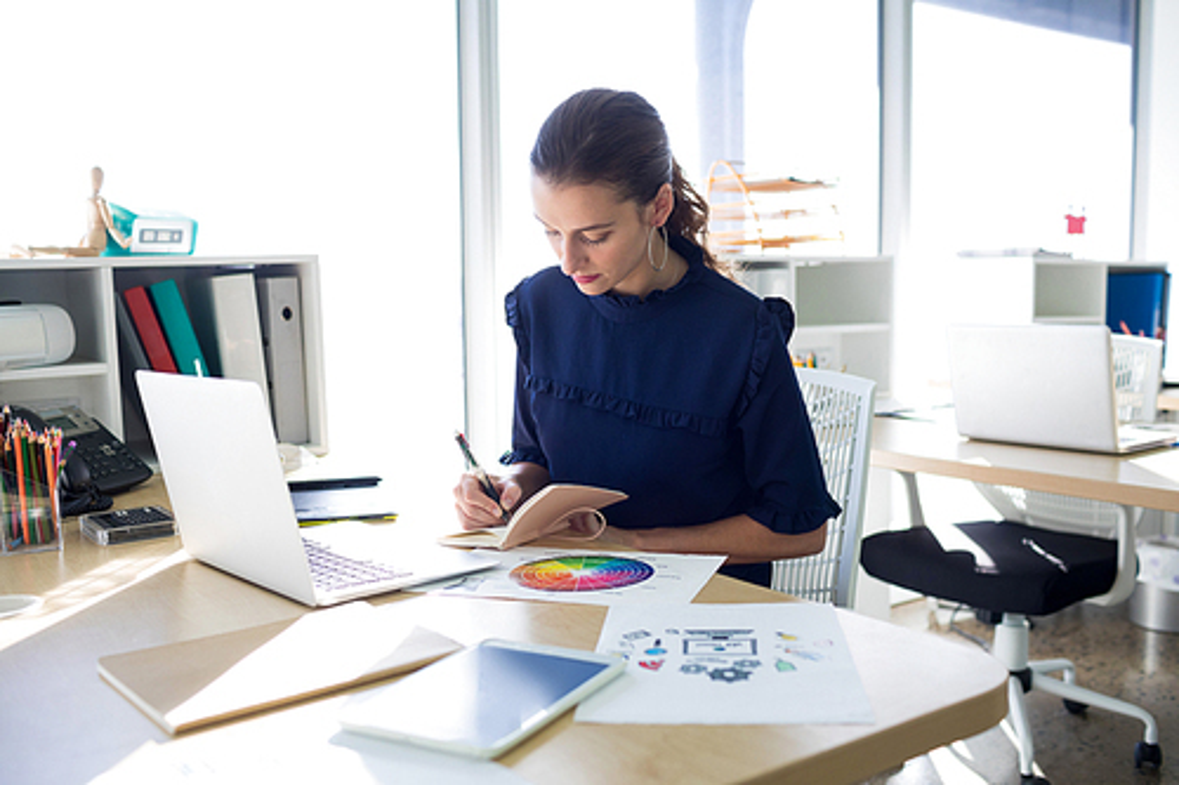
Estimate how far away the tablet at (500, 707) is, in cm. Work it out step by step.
Opposite edges: (341, 724), (623, 660)
Physical size ~ 21.9 cm
Apparent size = sqrt((623 - 341)**2 + (724 - 660)**2) = 289 px
Focal length ~ 990 px
Depth = focal length * physical size / apparent size = 990 * 21.9 / 289 = 75.0 cm
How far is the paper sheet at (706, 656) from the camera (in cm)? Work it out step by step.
Opposite edges: (576, 708), (872, 708)
Physical size ~ 24.4 cm
Apparent size = 872 - 576 = 296 px
Depth = focal length * physical size / apparent size = 990 * 24.4 / 296 = 81.6 cm
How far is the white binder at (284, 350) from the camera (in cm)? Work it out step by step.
Opposite edges: (278, 276), (291, 444)
Physical size ~ 35.5 cm
Apparent size = sqrt((291 - 278)**2 + (444 - 276)**2) = 169 px
Depth = focal length * physical size / apparent size = 990 * 35.5 / 169 = 208.0 cm
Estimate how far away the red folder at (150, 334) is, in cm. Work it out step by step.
Opposite edges: (132, 287), (166, 372)
Physical size ~ 18.0 cm
Apparent size = sqrt((166 - 132)**2 + (372 - 287)**2) = 92 px
Depth = focal length * physical size / apparent size = 990 * 18.0 / 92 = 193.7 cm
